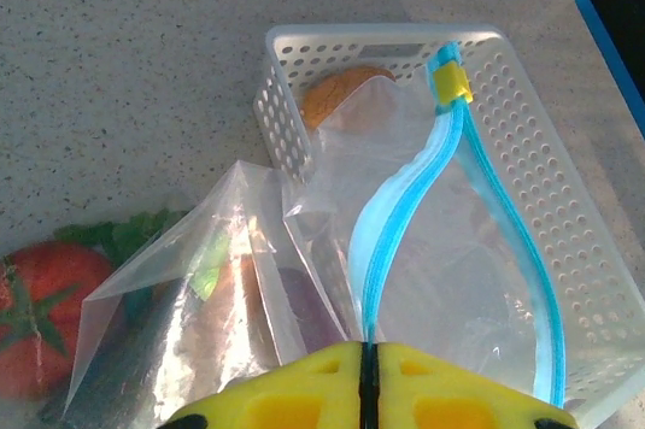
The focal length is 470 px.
Operator: Would nudging the red toy tomato located at (31,293) a little to the right in the camera's view make the gap between the red toy tomato located at (31,293) and the gripper smaller or larger?
Robot: Smaller.
Operator: In an upside-down mirrored copy of this picture, flipped only top to bottom, which half holds the red toy tomato located at (31,293): right or left?
Robot: Left.
